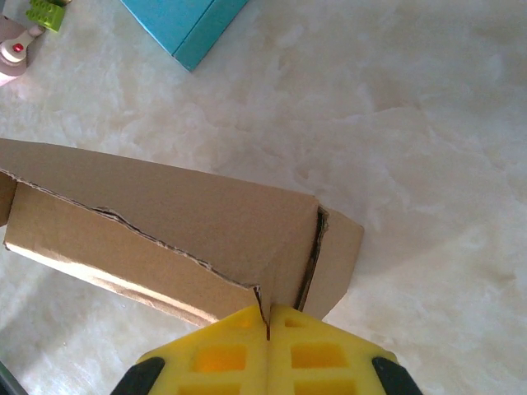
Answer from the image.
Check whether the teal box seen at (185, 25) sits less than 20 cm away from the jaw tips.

no

